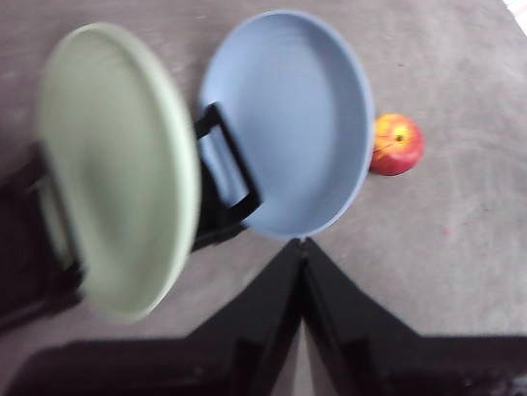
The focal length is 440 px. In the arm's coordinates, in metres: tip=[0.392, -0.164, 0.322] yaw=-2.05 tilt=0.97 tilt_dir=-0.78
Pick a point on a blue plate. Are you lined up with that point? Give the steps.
Blue plate: at (294, 120)
Spot straight below the gripper: (157, 379)
Gap right in the picture ≈ 0.074 m
Gap up in the picture ≈ 0.205 m
Picture right, in the arm's axes = (cos(yaw), sin(yaw)) = (cos(-2.05), sin(-2.05)) = (-0.461, -0.887)
Picture up, in the arm's axes = (-sin(yaw), cos(yaw)) = (0.887, -0.461)
Move = gap right × picture right + gap up × picture up = 0.074 × (-0.461, -0.887) + 0.205 × (0.887, -0.461) = (0.148, -0.160) m
Goal = tip + move = (0.392, -0.164) + (0.148, -0.160) = (0.540, -0.324) m
Length of the move = √(0.148² + (-0.160)²) = 0.218 m
Lined up (within 0.02 m)? 0.218 ≥ 0.02, so no
